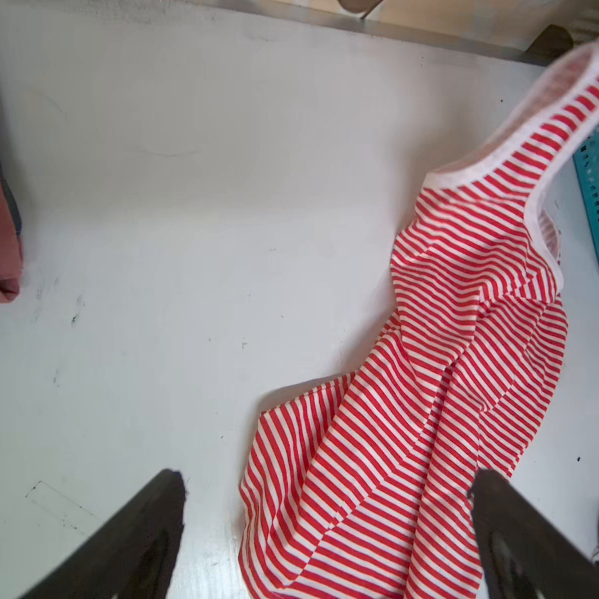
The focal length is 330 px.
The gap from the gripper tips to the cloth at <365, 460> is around 22.8 centimetres.
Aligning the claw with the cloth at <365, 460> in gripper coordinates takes 3.3 centimetres right and 17.2 centimetres down.
